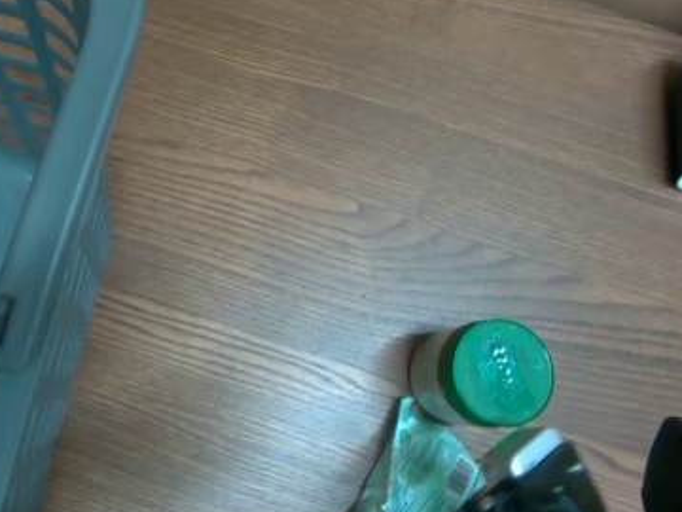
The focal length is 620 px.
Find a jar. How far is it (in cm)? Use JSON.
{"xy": [484, 363], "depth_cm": 37.4}
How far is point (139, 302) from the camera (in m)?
0.446
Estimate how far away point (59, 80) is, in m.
0.303
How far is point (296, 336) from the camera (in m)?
0.452
